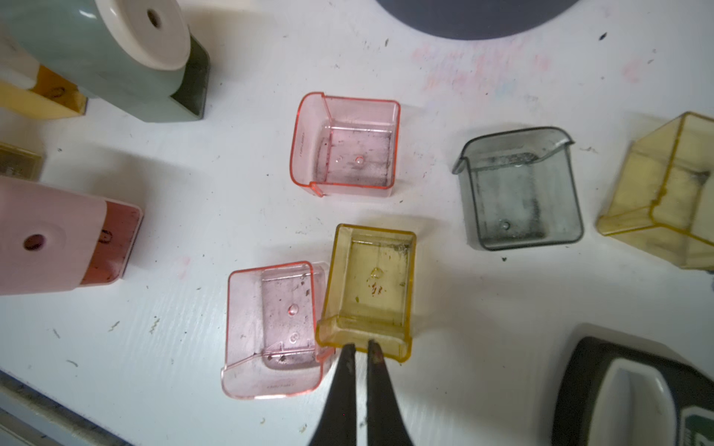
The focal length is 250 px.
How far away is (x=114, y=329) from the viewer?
0.594 ft

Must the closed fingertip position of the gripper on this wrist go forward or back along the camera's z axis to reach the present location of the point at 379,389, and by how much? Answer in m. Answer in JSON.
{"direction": "back", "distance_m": 0.022}

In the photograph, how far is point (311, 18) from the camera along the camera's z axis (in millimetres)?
202

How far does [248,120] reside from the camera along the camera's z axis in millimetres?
194

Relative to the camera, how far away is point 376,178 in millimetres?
171

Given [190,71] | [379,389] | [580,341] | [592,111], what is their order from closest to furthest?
[379,389]
[580,341]
[592,111]
[190,71]

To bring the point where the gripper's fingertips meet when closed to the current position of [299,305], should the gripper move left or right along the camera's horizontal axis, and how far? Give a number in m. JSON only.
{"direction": "left", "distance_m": 0.042}

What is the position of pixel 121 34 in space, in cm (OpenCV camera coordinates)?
(-12.8, -9.1, 13.2)

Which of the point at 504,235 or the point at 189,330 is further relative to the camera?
the point at 189,330

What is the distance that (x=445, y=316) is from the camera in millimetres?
151

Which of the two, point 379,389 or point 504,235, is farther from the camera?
point 504,235

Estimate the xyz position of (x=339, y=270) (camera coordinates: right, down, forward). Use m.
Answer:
(-0.015, 0.030, 0.154)

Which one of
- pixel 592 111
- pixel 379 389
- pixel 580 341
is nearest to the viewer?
pixel 379 389

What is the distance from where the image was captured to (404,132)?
174 mm

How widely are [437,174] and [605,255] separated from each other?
0.104 m

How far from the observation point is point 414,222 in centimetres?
16.3

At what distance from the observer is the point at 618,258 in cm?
14.2

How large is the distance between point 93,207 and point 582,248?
0.295 metres

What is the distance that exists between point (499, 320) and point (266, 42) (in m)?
0.255

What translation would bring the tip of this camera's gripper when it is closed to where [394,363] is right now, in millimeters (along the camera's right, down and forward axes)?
(18, 31, 56)

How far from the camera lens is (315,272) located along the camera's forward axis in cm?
15.8

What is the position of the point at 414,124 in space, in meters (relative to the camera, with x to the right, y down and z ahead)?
(0.035, -0.061, 0.174)

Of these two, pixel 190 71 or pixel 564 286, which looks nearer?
pixel 564 286

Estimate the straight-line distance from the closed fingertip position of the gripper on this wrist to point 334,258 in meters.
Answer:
0.064

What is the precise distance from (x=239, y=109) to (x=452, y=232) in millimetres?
181

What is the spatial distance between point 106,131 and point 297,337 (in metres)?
0.232

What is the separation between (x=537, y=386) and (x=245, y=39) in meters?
0.305
